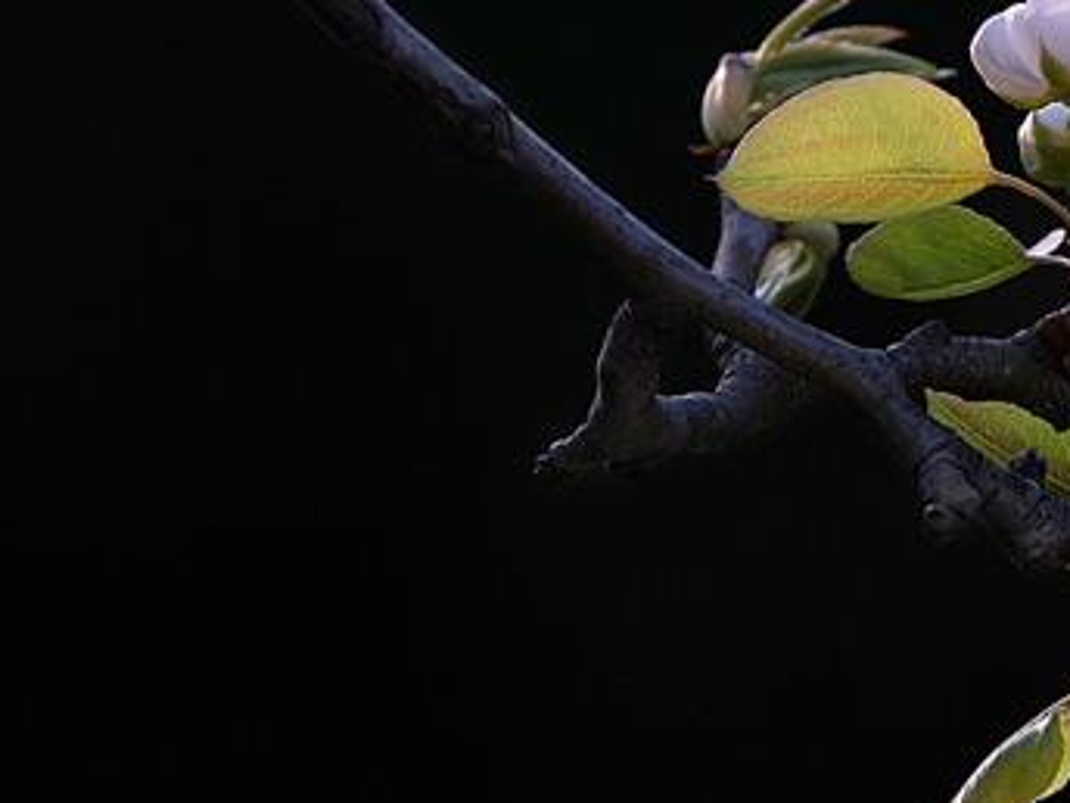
**Figure out the length of the yellow-green leaf seen at 860,154. No need to be exact.**
3 centimetres

